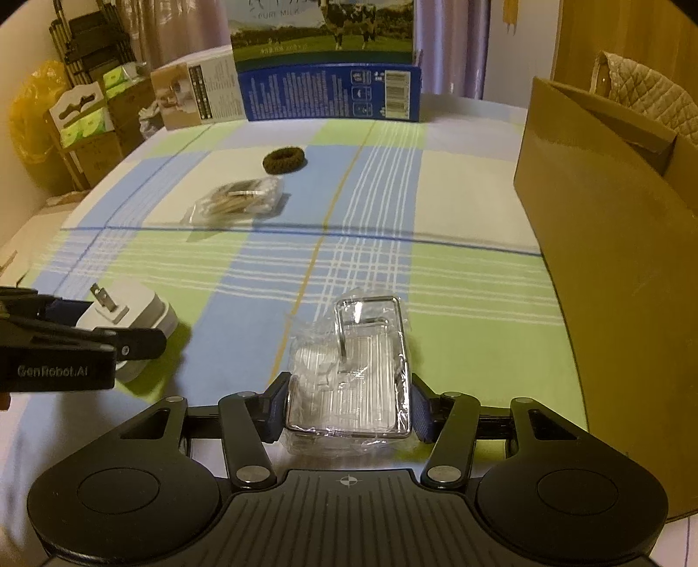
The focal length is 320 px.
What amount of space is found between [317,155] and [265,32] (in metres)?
0.23

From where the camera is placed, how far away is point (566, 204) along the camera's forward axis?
19.2 cm

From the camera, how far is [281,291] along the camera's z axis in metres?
0.23

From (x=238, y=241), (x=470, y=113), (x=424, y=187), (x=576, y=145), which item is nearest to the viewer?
(x=576, y=145)

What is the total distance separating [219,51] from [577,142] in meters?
0.53

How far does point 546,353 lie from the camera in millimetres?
185

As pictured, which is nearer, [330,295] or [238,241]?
[330,295]

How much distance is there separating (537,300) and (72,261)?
472mm

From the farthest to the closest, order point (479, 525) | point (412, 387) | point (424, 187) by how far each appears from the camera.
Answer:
point (424, 187), point (412, 387), point (479, 525)

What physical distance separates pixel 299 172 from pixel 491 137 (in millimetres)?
281

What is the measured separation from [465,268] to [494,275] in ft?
0.08

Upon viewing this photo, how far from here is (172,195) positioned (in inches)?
13.30

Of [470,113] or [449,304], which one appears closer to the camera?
[449,304]

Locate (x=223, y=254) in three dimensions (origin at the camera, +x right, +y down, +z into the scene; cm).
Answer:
(-10.5, -4.0, 26.3)

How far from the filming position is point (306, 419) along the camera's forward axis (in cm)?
12.1

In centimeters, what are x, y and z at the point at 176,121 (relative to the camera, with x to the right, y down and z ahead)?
(-31.9, -33.5, 48.1)

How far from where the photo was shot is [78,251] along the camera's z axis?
29.2cm

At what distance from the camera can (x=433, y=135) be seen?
39.3 cm

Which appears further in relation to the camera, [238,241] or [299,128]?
[299,128]

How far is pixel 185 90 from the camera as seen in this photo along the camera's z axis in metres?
0.43

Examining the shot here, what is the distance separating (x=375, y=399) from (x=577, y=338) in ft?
0.49

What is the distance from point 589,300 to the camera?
0.16 meters

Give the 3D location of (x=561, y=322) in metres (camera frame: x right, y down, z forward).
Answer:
(0.154, 0.015, 0.199)
